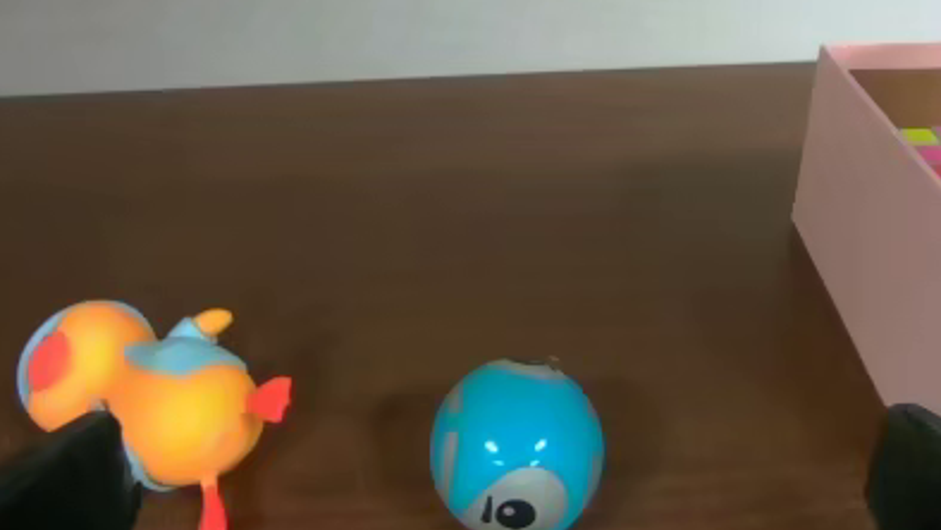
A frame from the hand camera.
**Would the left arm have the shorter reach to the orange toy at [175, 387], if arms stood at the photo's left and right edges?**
yes

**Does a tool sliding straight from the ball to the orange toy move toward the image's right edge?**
no

